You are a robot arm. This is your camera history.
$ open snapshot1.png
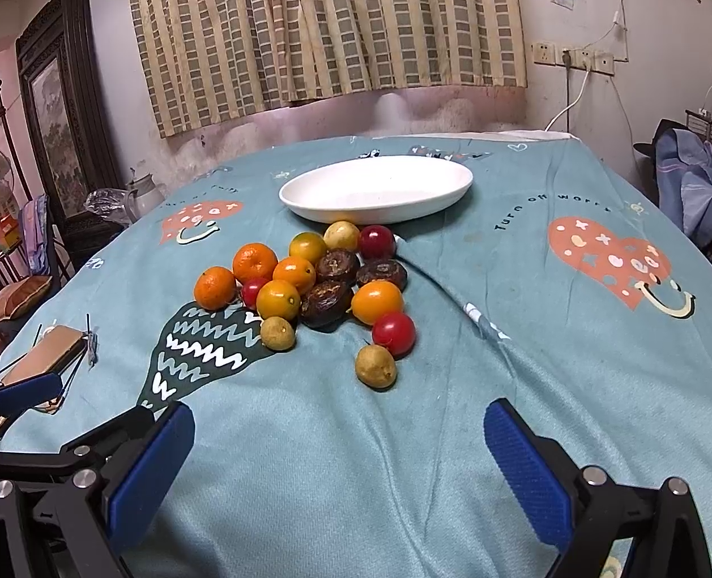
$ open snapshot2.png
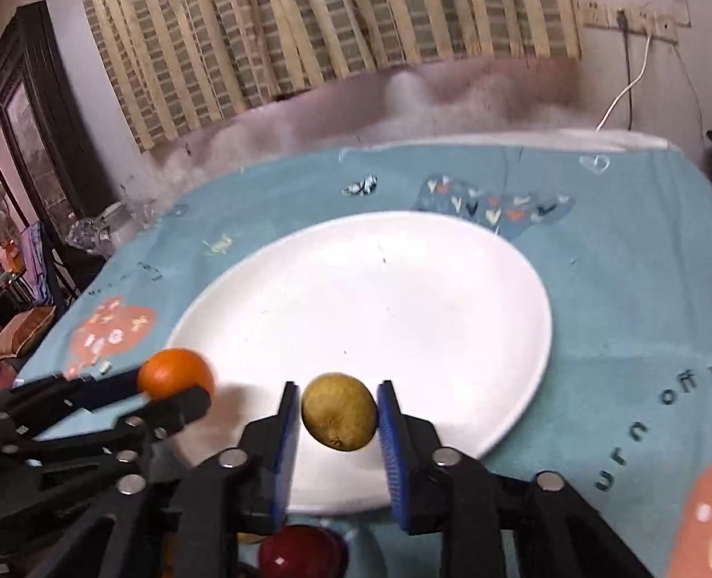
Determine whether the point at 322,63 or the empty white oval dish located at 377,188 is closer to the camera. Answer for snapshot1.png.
The empty white oval dish located at 377,188
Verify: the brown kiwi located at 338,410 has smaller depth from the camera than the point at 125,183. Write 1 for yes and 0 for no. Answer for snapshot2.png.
1
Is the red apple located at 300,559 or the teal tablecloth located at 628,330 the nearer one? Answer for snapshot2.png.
The red apple
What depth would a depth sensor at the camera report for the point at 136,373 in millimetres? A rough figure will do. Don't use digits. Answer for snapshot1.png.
Two hundred sixty millimetres
